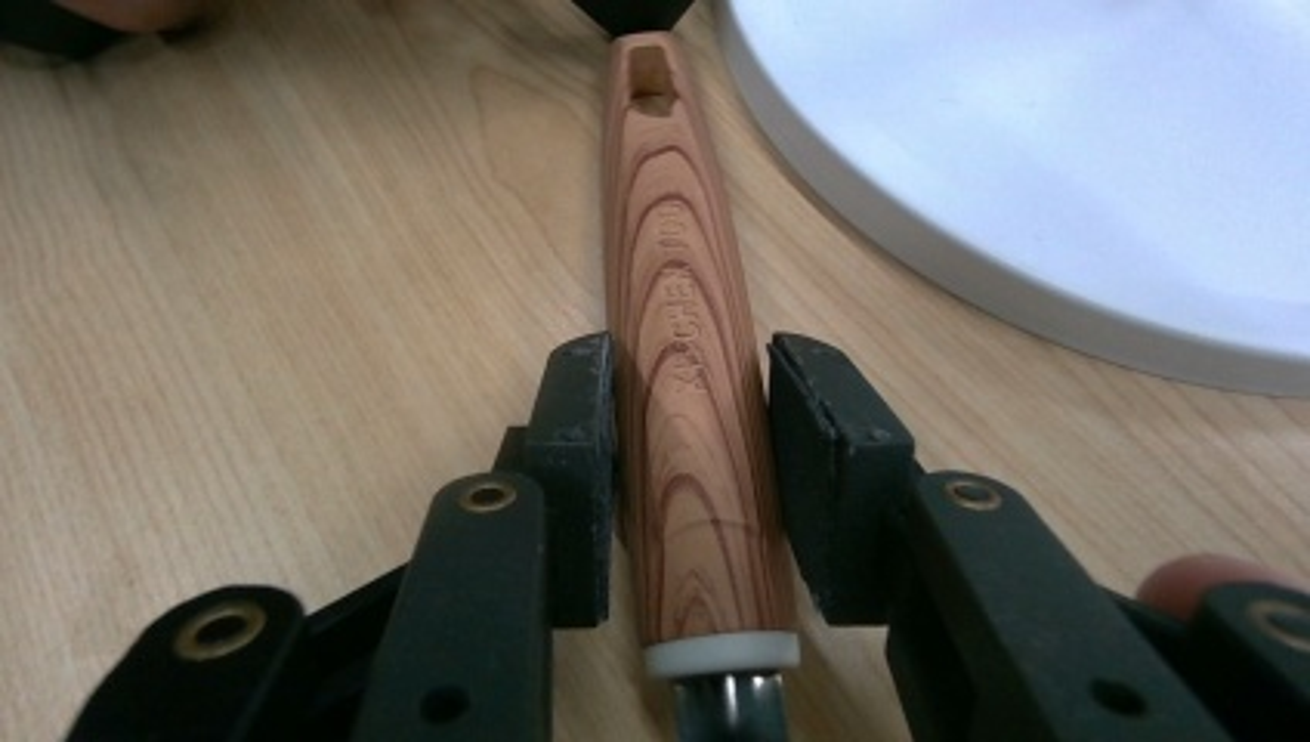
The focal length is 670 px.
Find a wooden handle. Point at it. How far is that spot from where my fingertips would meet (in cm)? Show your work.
Where the fingertips would meet: at (706, 409), depth ~ 11.2 cm
Wooden handle: at (702, 533), depth ~ 7.6 cm
Forward = object depth - fingertip depth = 7.6 - 11.2 = -3.6 cm
Right of the fingertips ~ -0.3 cm
Down from the fingertips ~ 1.2 cm
Straight-line distance = sqrt(forward**2 + right**2 + down**2) = sqrt((-3.6)**2 + (-0.3)**2 + 1.2**2) = 3.8 cm
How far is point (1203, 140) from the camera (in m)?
0.126
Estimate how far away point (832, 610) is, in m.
0.075
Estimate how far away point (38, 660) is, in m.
0.099
